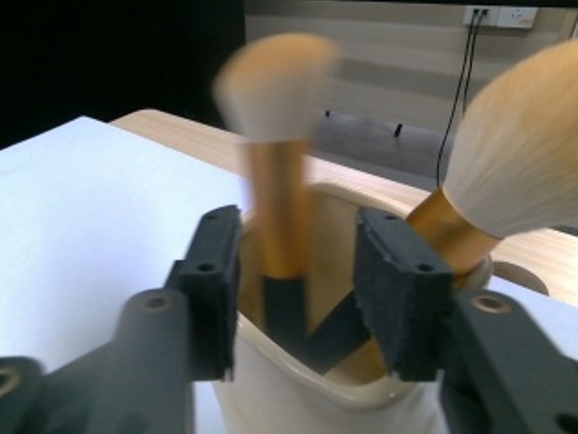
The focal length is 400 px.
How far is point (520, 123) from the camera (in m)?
0.089
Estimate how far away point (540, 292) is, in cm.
26.6
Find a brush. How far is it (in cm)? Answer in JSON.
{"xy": [549, 158], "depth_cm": 8.6}
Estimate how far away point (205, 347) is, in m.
0.078
